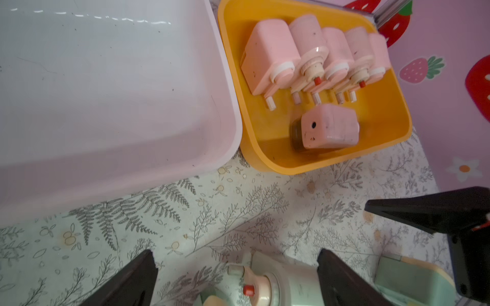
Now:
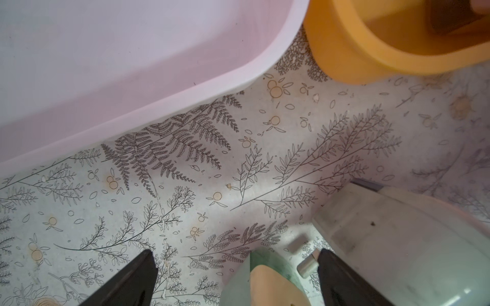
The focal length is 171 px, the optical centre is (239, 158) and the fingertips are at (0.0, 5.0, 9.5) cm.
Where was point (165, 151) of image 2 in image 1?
[134, 208]
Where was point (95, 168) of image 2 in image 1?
[51, 224]
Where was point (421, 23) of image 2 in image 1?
[288, 145]
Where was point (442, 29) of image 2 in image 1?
[297, 150]
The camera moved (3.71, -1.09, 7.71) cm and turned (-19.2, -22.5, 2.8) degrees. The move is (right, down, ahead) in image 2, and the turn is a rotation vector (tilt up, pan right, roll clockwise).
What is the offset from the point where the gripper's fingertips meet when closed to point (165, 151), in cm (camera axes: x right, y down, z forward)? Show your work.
Match in image 1: (134, 208)
Lens distortion: small
Corrected for the turn = (134, 208) rotated by (19.2, 22.5, -2.8) degrees = (215, 149)
Shift in x = 215 - 165 = 50 px
Pixels from centre = 215 - 239 = -24 px
Depth = (focal length * move right - pixels from centre * move ahead) / shift = (171 * 3.71 - (-24) * 7.71) / 50 = (634.41 - (-185.04)) / 50 = 819.45 / 50 = 16.4 cm
Right of the camera = (x - centre x) * depth / focal length = (165 - 239) * 16.4 / 171 = -7.1 cm
Down from the camera = (y - centre y) * depth / focal length = (151 - 158) * 16.4 / 171 = -0.7 cm
From the fingertips = (right, down, depth) - fingertips = (-7.1, -0.7, 16.4) - (0.0, 5.0, 9.5) = (-7.1, -5.7, 6.9) cm
Between the fingers? no
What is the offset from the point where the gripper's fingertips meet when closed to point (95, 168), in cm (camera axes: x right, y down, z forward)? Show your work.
Match in image 1: (51, 224)
Lens distortion: small
Corrected for the turn = (51, 224) rotated by (19.2, 22.5, -2.8) degrees = (166, 160)
Shift in x = 166 - 95 = 71 px
Pixels from centre = 166 - 239 = -73 px
Depth = (focal length * move right - pixels from centre * move ahead) / shift = (171 * 3.71 - (-73) * 7.71) / 71 = (634.41 - (-562.83)) / 71 = 1197.24 / 71 = 16.9 cm
Right of the camera = (x - centre x) * depth / focal length = (95 - 239) * 16.9 / 171 = -14.2 cm
Down from the camera = (y - centre y) * depth / focal length = (168 - 158) * 16.9 / 171 = 1.0 cm
From the fingertips = (right, down, depth) - fingertips = (-14.2, 1.0, 16.9) - (0.0, 5.0, 9.5) = (-14.2, -4.0, 7.4) cm
Between the fingers? no
